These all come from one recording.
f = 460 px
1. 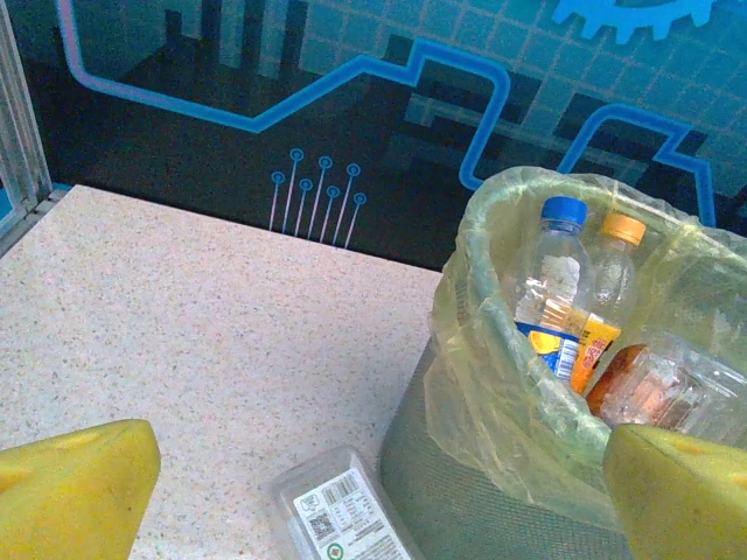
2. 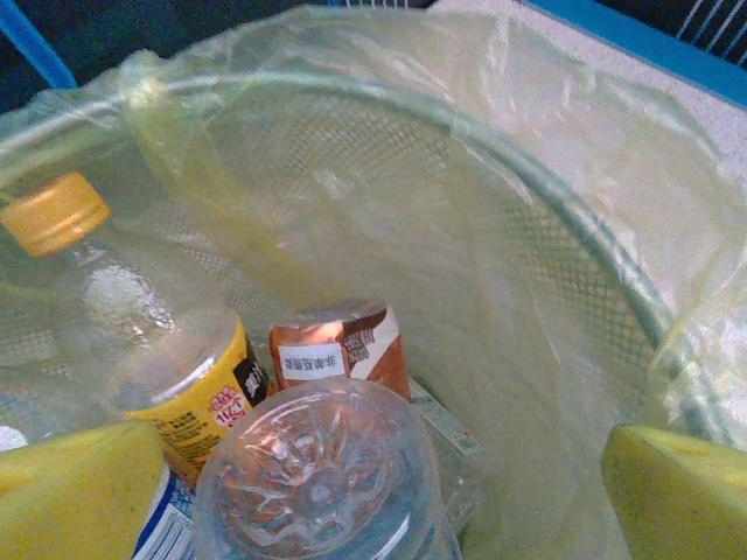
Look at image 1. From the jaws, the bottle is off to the right as seen in the photo.
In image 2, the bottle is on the left.
